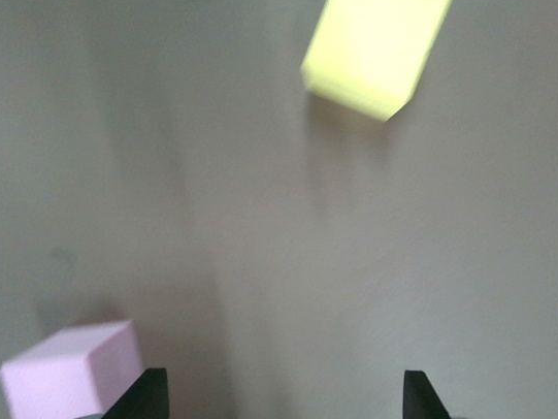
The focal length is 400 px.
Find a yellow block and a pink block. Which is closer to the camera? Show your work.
Yellow block: pixel (374, 35), depth ≈ 21.2 cm
Pink block: pixel (72, 376), depth ≈ 25.0 cm
Comparison: 21.2 < 25.0
Answer: yellow block
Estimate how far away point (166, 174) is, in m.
0.29
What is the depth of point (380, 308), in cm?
30.0
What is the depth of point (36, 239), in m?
0.30
